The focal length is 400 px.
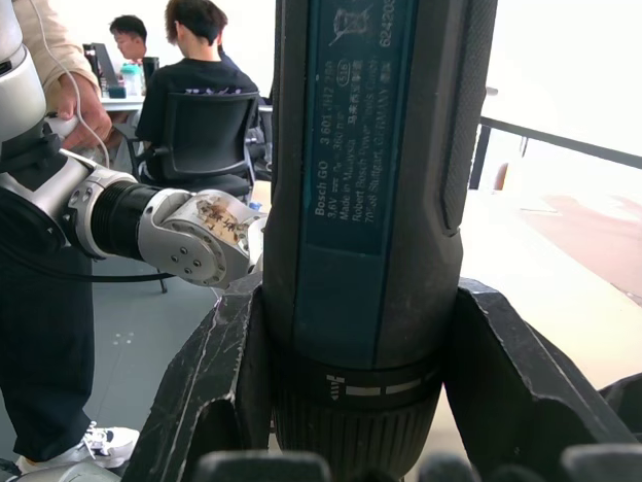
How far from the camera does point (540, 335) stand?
6.4cm

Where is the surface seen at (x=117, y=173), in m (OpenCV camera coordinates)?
(-0.149, -0.049, 0.295)

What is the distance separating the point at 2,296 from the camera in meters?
0.651

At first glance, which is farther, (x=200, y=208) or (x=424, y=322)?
(x=200, y=208)

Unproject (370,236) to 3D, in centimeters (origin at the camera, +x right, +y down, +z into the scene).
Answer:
(0.8, -0.1, 6.3)

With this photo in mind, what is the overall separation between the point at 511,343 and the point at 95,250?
292 mm

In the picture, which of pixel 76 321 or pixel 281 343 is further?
pixel 76 321

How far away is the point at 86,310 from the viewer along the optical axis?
76.9cm

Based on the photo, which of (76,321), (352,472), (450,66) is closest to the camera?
(450,66)

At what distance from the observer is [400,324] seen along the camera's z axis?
6.9cm

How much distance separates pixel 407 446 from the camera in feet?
0.272

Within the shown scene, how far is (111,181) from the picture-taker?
0.286 meters

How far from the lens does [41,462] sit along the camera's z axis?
0.844m

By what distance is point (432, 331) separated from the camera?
72mm

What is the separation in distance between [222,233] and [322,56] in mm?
212

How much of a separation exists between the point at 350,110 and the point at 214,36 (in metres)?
1.565

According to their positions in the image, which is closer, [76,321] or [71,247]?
[71,247]

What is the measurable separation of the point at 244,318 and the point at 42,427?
3.253 ft

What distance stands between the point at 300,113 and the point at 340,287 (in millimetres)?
28

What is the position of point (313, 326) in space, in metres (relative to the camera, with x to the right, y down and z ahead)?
(-0.001, 0.015, 0.071)

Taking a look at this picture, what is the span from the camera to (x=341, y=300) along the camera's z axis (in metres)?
0.068

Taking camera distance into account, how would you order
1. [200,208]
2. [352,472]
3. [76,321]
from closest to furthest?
[352,472] → [200,208] → [76,321]
